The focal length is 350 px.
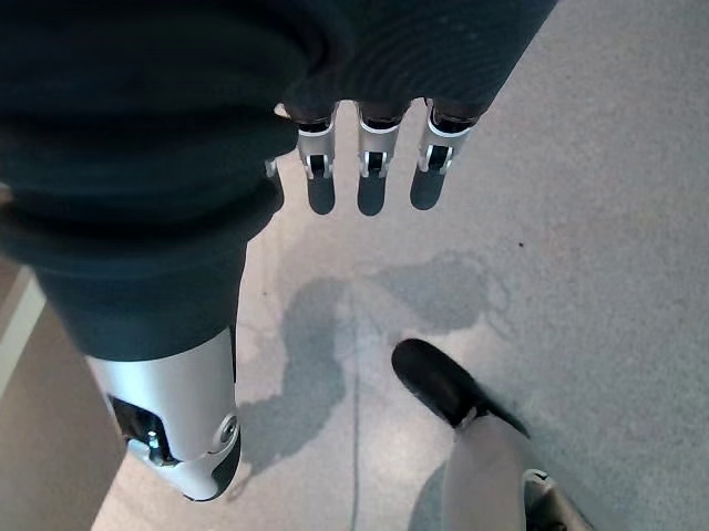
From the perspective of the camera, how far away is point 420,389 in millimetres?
463

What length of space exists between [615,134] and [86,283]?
0.620 metres

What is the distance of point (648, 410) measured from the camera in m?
0.417

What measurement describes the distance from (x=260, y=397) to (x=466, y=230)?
40.3cm

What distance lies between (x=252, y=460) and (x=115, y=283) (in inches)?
21.61

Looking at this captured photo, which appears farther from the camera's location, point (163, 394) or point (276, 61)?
point (163, 394)

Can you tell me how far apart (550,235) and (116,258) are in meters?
0.531

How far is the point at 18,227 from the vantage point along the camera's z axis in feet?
0.198

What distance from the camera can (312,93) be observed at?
0.087 metres

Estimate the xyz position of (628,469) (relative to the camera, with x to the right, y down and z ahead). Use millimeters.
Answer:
(344, 223, 412)

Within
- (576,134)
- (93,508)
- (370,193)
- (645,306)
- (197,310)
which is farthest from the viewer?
(93,508)

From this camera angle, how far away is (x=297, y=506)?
514mm

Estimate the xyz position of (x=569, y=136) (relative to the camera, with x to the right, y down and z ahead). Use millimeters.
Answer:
(323, -202, 490)

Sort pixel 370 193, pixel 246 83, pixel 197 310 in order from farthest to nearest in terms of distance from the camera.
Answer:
pixel 370 193, pixel 197 310, pixel 246 83

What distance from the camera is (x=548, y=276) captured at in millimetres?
470

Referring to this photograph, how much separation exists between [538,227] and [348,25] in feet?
1.636

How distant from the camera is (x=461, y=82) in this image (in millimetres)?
87

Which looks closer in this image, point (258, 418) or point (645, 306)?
point (645, 306)

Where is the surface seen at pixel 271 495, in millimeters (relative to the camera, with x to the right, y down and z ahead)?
(-99, 320, 525)

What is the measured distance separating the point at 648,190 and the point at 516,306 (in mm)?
223

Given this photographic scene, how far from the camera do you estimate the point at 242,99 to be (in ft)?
0.205

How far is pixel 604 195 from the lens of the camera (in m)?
0.467
